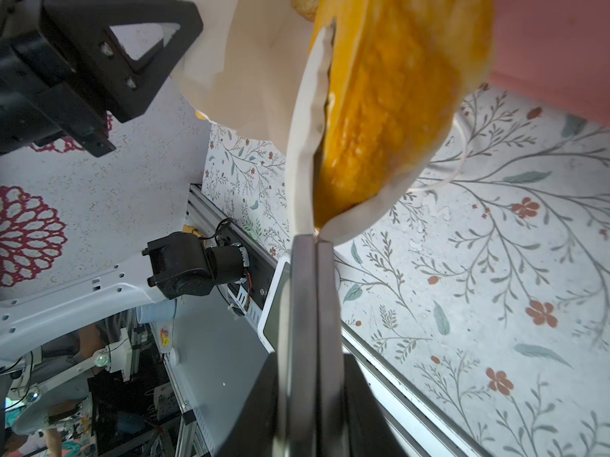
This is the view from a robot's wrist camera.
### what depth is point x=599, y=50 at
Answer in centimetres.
15.9 centimetres or so.

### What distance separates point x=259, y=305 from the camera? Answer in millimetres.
Point x=259, y=305 sits about 440 millimetres away.

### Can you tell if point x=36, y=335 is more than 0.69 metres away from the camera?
No

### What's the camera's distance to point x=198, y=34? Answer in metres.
Roughly 0.185 metres from the viewpoint.

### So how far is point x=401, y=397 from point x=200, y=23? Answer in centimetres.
roughly 36.0 centimetres

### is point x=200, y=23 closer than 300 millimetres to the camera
Yes

